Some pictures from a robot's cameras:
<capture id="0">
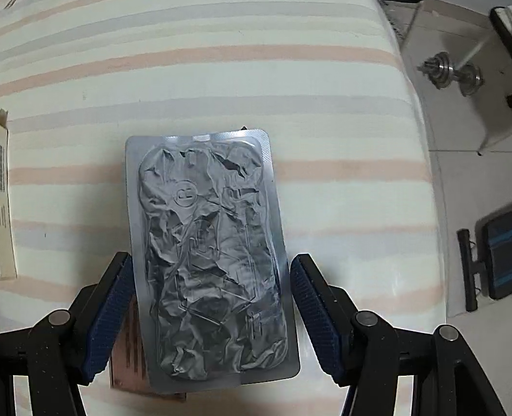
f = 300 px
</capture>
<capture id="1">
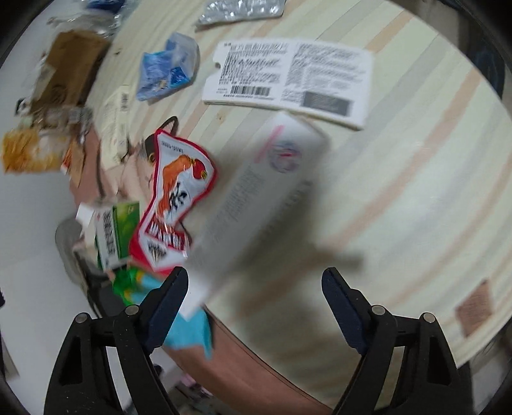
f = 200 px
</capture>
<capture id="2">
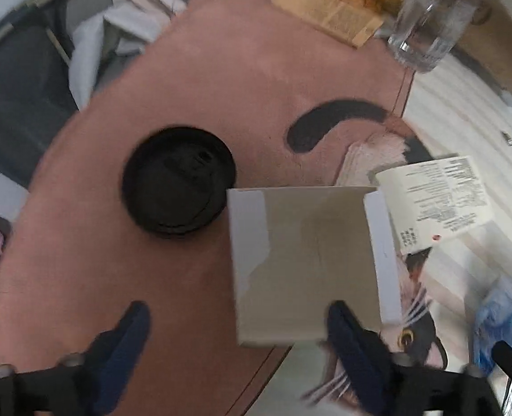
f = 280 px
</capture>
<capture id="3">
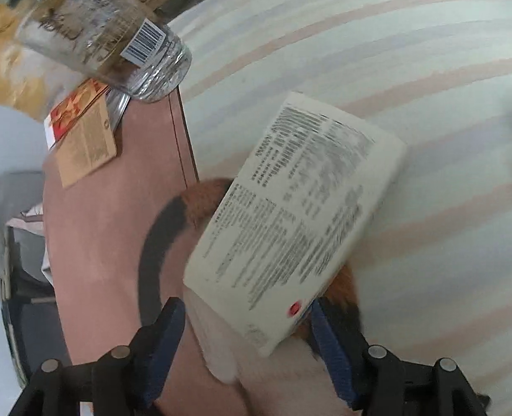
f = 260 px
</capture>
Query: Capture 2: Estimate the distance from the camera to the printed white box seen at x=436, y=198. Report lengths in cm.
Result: About 21.9 cm from the camera.
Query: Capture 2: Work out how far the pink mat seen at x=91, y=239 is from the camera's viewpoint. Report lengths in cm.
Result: Close to 19.8 cm.
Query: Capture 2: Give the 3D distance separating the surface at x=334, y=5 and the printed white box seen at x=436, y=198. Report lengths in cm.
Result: Around 29.2 cm, point to point.
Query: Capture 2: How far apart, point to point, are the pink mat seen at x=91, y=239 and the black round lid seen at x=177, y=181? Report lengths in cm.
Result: 8.8 cm
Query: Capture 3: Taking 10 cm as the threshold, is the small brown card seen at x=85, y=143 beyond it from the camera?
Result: Yes.
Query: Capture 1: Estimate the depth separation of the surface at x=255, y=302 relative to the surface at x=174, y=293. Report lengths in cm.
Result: By about 10.3 cm.
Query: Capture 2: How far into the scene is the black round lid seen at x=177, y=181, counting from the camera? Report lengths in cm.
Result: Roughly 20.4 cm from the viewpoint.
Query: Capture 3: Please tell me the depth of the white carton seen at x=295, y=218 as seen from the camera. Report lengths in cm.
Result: The depth is 14.0 cm.
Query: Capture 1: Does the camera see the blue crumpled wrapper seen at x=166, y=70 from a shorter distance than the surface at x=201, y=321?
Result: Yes.
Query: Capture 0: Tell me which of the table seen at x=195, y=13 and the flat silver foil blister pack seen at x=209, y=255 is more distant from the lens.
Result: The table, it's more distant.
